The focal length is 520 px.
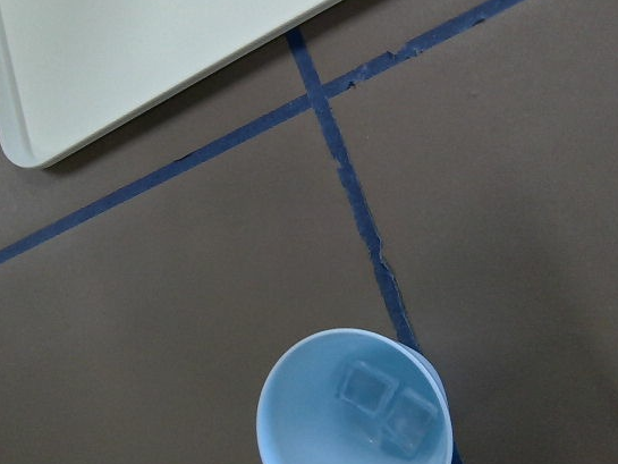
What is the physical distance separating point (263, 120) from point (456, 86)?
11.5 centimetres

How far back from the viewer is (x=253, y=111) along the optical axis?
0.328 m

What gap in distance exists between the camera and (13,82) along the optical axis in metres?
0.400

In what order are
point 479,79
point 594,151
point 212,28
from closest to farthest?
1. point 594,151
2. point 479,79
3. point 212,28

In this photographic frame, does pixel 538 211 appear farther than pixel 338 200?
No

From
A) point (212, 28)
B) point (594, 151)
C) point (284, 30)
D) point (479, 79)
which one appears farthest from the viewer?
point (212, 28)

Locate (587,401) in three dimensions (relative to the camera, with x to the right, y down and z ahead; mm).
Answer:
(131, 80, 245)

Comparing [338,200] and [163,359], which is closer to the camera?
[338,200]

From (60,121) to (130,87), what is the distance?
6.3cm

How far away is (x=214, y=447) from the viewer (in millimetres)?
305

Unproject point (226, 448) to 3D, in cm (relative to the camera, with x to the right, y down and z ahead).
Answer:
(-4.8, 12.6, 30.3)

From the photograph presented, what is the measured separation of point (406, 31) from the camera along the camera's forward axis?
0.988 feet

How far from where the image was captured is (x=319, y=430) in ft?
0.802

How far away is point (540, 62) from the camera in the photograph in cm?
27.4

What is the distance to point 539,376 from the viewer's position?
0.833ft

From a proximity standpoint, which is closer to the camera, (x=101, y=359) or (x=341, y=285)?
(x=341, y=285)

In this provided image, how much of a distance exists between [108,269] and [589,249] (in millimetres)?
286

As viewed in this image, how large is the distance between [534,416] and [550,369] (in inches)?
0.95

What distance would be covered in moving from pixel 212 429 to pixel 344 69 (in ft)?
0.742

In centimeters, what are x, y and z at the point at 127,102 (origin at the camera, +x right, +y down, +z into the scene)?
(-12.4, -8.8, 36.0)

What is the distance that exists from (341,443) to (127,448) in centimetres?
15.2

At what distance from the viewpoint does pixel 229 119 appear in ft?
1.090

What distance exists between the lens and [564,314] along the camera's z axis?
0.254m
